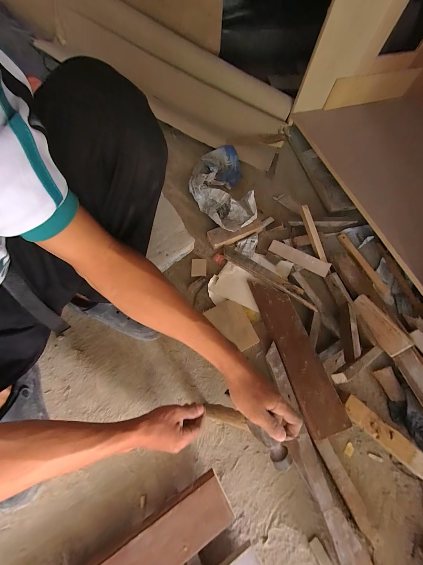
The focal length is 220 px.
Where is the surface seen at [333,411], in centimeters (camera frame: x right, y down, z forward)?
(25.7, 26.8, 48.3)

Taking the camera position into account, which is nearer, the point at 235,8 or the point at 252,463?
the point at 252,463

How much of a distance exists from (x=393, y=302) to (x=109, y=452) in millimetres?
747

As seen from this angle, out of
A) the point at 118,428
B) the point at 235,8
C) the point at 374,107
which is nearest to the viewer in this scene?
the point at 118,428

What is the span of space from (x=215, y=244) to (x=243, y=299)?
0.18 m

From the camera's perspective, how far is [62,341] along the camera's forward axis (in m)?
0.56

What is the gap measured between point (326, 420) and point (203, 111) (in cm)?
111.2

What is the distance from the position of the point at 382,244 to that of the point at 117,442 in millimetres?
819

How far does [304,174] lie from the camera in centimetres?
80.4

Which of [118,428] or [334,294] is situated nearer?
[118,428]

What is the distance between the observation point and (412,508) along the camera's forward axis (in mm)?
479

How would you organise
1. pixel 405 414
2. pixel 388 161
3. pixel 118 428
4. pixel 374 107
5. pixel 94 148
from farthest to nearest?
pixel 388 161 > pixel 374 107 > pixel 405 414 > pixel 118 428 > pixel 94 148

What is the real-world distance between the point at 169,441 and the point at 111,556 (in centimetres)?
22.0

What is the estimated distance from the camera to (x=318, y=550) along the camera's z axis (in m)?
0.45

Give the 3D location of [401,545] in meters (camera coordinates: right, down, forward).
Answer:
(0.365, 0.501, 0.458)

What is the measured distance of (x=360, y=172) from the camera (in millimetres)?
1341

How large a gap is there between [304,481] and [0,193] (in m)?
0.67

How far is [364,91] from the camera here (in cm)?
79.1

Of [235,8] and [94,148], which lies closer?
[94,148]

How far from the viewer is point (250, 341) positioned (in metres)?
0.57

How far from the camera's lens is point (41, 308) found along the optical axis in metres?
0.38

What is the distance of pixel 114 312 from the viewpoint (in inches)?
20.05

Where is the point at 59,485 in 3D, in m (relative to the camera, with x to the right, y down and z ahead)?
(-0.305, 0.403, 0.472)
